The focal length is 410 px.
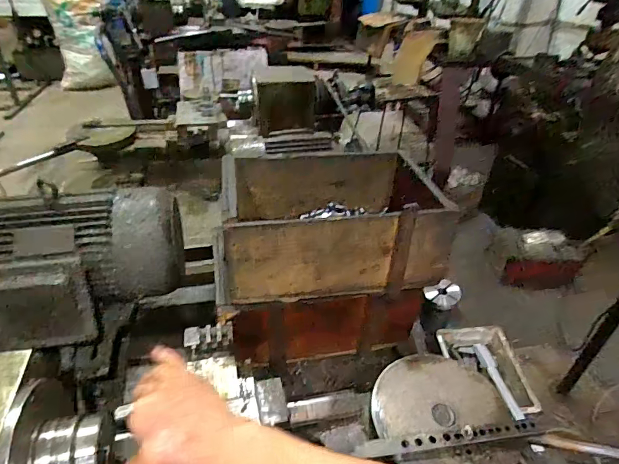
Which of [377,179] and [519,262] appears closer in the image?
[377,179]

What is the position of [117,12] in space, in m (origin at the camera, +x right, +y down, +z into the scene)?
(-1.143, -1.304, 2.442)

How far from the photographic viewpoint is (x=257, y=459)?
30.9cm

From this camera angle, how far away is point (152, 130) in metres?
1.33

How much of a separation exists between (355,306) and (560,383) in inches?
48.54

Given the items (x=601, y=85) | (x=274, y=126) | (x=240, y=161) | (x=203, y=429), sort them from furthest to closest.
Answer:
(x=601, y=85) > (x=274, y=126) > (x=240, y=161) > (x=203, y=429)

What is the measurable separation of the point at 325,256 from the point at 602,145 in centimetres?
169.6

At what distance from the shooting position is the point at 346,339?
75.6 centimetres

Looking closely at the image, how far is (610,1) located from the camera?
179.9cm

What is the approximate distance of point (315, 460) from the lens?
310mm

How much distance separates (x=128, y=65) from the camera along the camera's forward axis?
2564 millimetres

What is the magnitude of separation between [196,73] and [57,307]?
2433 mm

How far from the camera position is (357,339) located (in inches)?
30.04

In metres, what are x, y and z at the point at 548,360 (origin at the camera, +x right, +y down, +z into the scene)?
(0.909, 0.488, 1.560)

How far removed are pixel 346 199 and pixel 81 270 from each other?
19.37 inches

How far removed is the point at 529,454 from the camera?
2.090 ft

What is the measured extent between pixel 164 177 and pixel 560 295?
1.94m

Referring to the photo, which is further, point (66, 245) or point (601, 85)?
point (601, 85)

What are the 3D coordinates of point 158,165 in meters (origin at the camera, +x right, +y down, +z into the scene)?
(-0.521, -0.228, 1.418)

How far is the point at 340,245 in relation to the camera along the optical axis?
24.37 inches

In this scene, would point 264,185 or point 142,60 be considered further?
point 142,60

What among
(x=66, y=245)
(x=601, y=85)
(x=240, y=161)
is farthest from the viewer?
(x=601, y=85)

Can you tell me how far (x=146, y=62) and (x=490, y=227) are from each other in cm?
238.9
